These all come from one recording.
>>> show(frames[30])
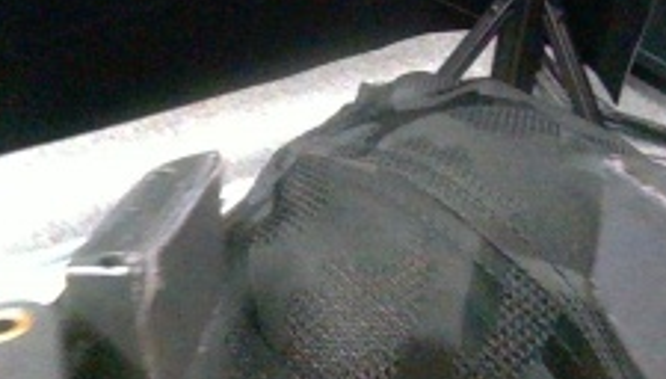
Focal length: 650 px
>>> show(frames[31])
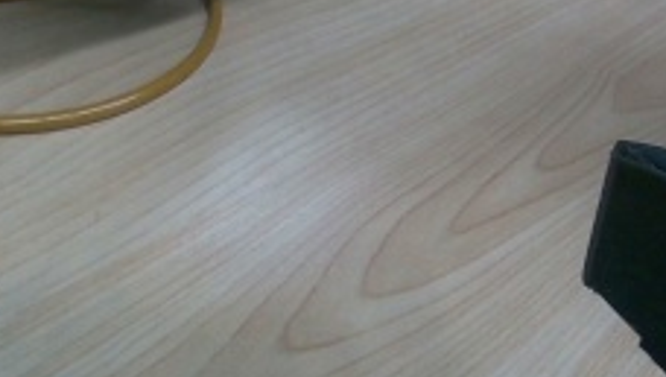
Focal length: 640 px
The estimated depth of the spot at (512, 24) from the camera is 0.30 meters.
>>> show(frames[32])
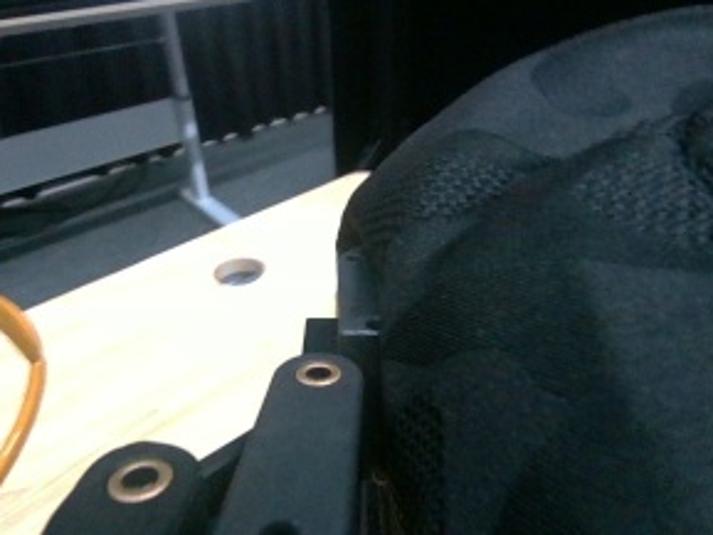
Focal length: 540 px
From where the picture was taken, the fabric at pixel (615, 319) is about 0.06 meters away.
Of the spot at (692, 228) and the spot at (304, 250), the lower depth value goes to the spot at (692, 228).
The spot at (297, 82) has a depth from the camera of 2.58 meters.
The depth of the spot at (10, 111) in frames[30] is 1.11 meters.
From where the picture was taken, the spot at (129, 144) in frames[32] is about 1.70 meters away.
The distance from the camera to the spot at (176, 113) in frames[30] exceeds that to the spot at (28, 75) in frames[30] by 0.17 meters.
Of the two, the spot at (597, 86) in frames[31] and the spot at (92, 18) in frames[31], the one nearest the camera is the spot at (92, 18) in frames[31].
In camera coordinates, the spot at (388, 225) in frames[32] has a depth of 0.09 meters.
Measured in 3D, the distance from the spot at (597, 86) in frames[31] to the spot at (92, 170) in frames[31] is 0.20 meters.
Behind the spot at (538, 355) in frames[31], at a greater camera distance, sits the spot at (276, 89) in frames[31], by 0.05 meters.
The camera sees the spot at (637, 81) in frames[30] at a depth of 1.64 meters.
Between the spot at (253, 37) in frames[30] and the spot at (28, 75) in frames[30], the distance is 0.41 meters.
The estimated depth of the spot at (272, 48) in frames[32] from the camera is 2.40 meters.
